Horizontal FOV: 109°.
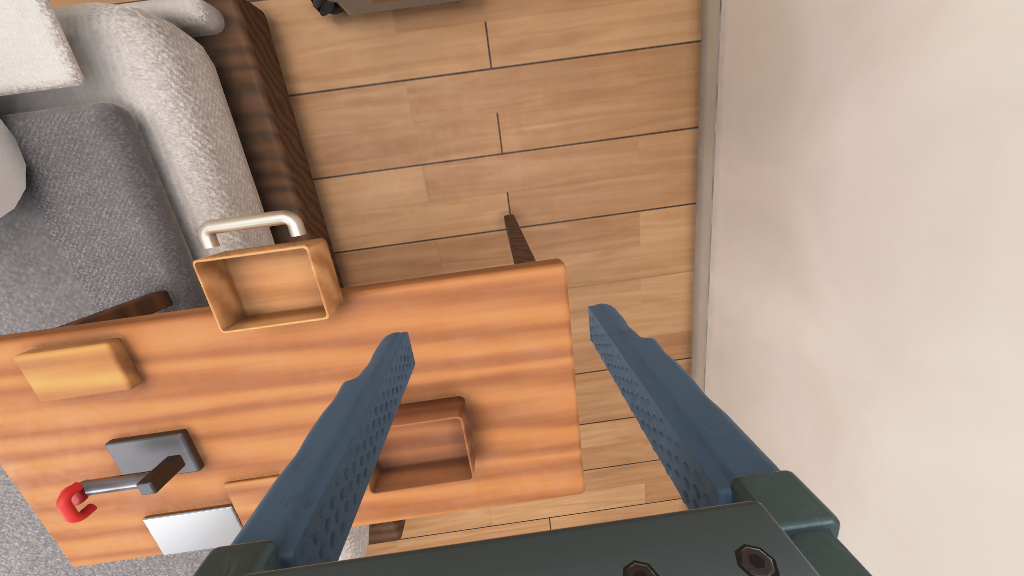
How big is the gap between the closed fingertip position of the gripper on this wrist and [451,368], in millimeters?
374

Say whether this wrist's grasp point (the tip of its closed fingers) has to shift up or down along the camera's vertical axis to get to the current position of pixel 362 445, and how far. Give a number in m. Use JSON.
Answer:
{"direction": "down", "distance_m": 0.023}

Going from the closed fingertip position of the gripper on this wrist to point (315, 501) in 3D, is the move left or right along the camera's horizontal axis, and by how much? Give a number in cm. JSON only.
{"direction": "left", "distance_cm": 3.8}

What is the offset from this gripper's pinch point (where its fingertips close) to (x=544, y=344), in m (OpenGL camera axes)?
(0.051, -0.058, -0.349)

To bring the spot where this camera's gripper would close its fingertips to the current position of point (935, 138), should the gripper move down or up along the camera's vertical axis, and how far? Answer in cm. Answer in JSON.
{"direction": "up", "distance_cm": 25.1}

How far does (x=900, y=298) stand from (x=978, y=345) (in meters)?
0.12

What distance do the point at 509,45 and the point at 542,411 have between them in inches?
41.06

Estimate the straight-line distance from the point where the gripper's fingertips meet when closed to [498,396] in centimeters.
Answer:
39.6

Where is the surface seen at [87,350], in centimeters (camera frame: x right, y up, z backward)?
(-53.4, -7.9, -46.0)

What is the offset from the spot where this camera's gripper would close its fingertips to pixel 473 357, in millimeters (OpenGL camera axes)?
(-49, -77, -349)

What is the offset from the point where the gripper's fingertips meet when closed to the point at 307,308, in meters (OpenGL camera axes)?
(-0.261, -0.005, -0.309)

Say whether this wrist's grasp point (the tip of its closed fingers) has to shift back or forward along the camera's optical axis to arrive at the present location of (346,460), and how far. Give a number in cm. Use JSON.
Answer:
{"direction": "back", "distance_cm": 7.3}

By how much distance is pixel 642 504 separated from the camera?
166.1cm

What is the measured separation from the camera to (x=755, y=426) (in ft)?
3.62

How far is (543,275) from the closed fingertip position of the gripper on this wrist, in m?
0.32

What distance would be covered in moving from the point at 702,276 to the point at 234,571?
4.618ft

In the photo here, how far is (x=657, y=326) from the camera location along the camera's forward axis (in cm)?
138.6

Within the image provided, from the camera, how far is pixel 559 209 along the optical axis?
1.23 metres

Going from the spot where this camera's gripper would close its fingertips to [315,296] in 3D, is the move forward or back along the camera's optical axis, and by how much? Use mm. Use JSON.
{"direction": "forward", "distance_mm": 307}

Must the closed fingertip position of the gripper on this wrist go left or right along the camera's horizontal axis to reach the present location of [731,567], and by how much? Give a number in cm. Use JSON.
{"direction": "right", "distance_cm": 3.4}
